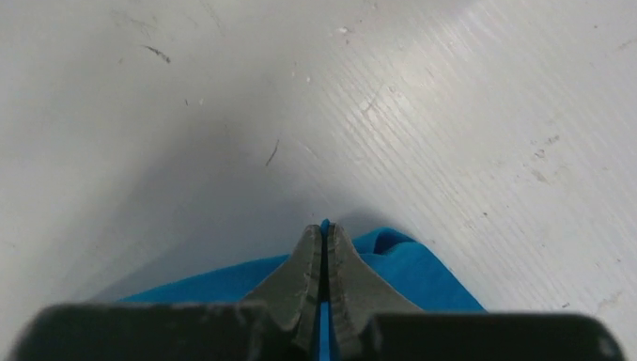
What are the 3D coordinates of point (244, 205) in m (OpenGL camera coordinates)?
(-0.036, -0.012, -0.198)

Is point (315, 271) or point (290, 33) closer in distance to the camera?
point (315, 271)

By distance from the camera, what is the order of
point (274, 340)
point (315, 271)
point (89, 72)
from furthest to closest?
point (89, 72) > point (315, 271) > point (274, 340)

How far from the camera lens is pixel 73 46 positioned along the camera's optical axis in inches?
7.20

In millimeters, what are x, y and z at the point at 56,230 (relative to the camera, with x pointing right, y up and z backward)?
(-126, -24, -196)

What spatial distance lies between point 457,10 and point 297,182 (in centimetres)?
11.0

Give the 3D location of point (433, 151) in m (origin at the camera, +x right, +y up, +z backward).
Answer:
(0.056, 0.014, -0.197)

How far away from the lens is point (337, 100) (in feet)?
0.628

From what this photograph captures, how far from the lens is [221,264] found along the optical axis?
0.202m

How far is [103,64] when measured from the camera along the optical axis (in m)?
0.185

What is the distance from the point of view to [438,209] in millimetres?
202

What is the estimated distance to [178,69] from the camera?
0.186 meters

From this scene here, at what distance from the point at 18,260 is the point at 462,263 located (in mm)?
221

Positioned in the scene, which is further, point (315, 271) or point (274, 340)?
point (315, 271)

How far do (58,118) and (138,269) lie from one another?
7.9 centimetres

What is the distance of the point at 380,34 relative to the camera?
0.187 metres

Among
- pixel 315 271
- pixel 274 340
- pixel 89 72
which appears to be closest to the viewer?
pixel 274 340

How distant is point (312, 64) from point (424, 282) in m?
0.120

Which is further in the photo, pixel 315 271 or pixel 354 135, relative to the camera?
pixel 354 135

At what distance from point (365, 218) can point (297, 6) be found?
105 millimetres

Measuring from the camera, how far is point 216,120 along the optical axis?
191 mm

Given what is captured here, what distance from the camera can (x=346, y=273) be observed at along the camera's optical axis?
96 mm

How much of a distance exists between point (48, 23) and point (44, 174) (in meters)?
0.068
